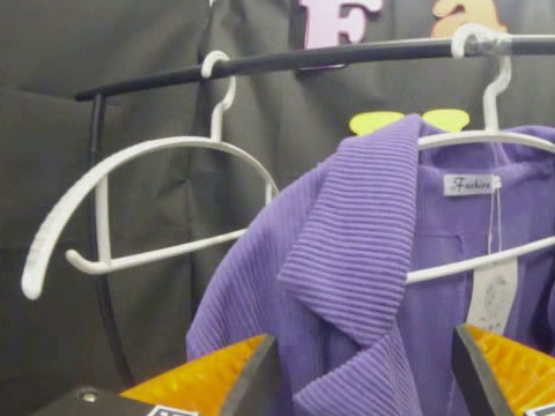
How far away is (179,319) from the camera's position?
108.6 cm

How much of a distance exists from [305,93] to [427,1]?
530 millimetres

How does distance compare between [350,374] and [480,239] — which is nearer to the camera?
[350,374]

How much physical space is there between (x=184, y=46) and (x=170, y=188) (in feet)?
1.831

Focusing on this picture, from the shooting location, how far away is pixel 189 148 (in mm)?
1145

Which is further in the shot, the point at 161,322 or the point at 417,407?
the point at 161,322

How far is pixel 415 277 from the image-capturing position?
0.222m

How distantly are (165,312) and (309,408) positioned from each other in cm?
101.7

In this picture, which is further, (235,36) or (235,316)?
(235,36)

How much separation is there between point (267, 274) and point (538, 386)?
13.8 cm

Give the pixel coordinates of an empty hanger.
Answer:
[134, 210]

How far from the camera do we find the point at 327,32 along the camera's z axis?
1036 millimetres

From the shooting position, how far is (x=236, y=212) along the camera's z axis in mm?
1089

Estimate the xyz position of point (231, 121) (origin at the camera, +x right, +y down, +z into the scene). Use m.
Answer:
(-0.150, -0.301, 1.133)

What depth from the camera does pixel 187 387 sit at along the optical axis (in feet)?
0.359

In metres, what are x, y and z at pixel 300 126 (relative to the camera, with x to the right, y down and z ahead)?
(0.064, -0.272, 1.067)

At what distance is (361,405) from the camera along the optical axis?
13.7 cm

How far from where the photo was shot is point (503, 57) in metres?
0.229

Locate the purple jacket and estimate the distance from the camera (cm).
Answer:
(354,304), 15.0 cm

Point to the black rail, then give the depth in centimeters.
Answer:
(423,53), 25.1 centimeters
